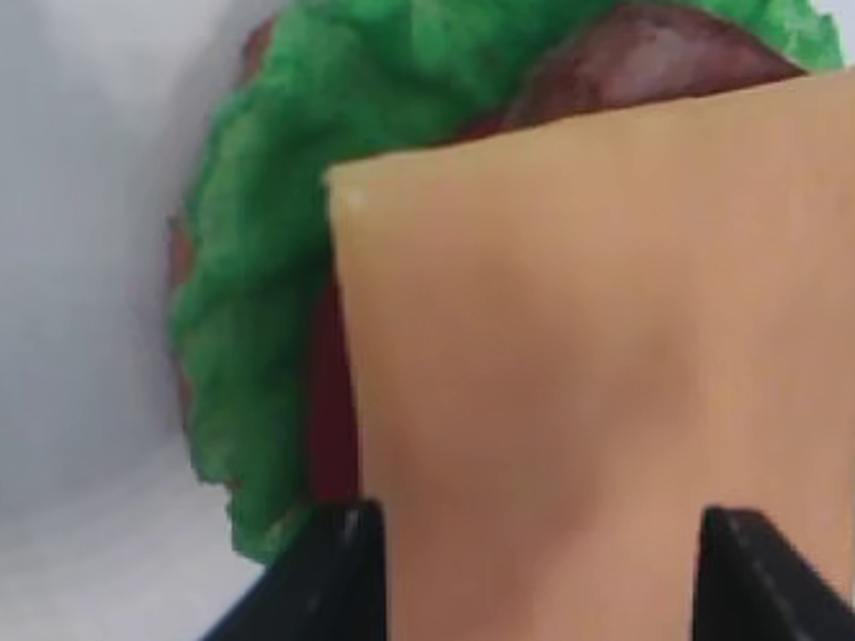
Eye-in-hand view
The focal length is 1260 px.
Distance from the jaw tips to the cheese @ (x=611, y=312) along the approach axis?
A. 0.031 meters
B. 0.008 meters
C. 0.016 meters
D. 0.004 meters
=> A. 0.031 meters
